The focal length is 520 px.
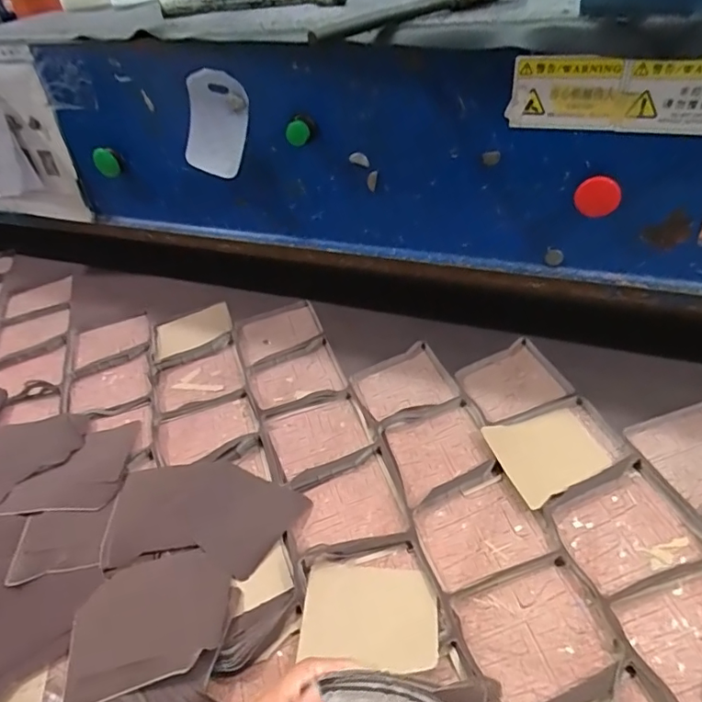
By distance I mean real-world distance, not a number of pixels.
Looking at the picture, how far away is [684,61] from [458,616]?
48.7 cm

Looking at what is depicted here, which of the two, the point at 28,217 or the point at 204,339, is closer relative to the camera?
the point at 204,339

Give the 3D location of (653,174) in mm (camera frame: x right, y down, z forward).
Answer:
(279, -163, 480)

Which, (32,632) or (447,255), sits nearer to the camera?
(32,632)

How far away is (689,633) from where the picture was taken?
400mm

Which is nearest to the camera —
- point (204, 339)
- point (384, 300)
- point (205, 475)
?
point (205, 475)

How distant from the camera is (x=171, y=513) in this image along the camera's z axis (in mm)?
509

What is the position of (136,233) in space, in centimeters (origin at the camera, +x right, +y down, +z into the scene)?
(-31.2, -17.1, 75.8)

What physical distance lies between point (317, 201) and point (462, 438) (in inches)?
12.79

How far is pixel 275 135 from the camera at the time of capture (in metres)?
0.59

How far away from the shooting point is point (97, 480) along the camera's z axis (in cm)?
54.7

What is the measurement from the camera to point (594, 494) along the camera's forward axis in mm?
490

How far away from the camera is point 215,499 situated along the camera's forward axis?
52.2cm

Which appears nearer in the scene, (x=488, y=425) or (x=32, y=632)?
(x=32, y=632)

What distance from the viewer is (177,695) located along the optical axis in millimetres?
389

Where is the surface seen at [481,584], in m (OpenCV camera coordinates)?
(0.111, 0.198, 0.441)

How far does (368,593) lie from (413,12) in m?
0.52

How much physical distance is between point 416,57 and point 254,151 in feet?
0.73

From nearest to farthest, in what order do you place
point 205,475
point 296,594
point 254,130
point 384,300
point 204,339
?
1. point 296,594
2. point 205,475
3. point 254,130
4. point 204,339
5. point 384,300

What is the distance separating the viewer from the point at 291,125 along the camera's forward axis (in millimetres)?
554

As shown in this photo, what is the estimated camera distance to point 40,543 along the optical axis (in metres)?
0.49

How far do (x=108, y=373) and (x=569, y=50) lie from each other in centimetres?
63.5

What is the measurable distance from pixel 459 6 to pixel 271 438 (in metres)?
0.49
